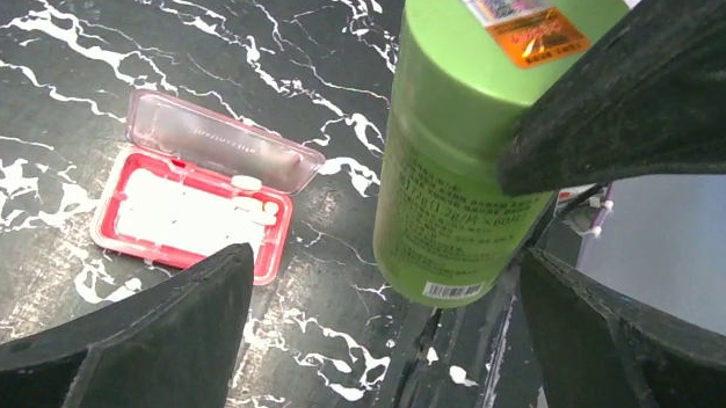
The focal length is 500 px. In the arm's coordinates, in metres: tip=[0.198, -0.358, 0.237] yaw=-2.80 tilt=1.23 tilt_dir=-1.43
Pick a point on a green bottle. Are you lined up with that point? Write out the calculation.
Green bottle: at (508, 9)
Where the gripper would land, going straight down: (384, 256)
Gap right in the image ≈ -0.009 m (measured parallel to the ground, though from here the point appears right of the landing spot)
Gap up in the image ≈ 0.038 m
Image right, in the arm's axes = (cos(yaw), sin(yaw)) = (cos(-2.80), sin(-2.80)) = (-0.942, -0.335)
Image up, in the arm's axes = (-sin(yaw), cos(yaw)) = (0.335, -0.942)
Move = gap right × image right + gap up × image up = -0.009 × (-0.942, -0.335) + 0.038 × (0.335, -0.942) = (0.021, -0.033) m
Goal = tip + move = (0.198, -0.358) + (0.021, -0.033) = (0.219, -0.391) m
Length of the move = √(0.021² + (-0.033)²) = 0.039 m
Lined up (within 0.02 m)? 0.039 ≥ 0.02, so no
